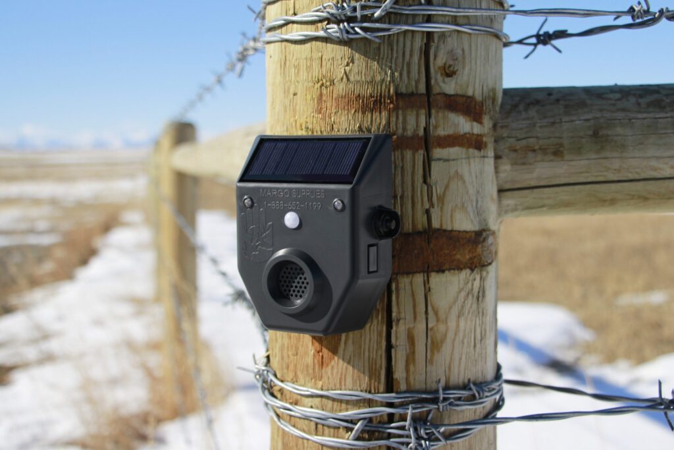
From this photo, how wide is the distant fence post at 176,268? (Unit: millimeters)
Best guess: 133 mm.
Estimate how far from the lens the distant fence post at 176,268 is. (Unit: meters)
The camera is 3.254 m from the distant fence post at 176,268.
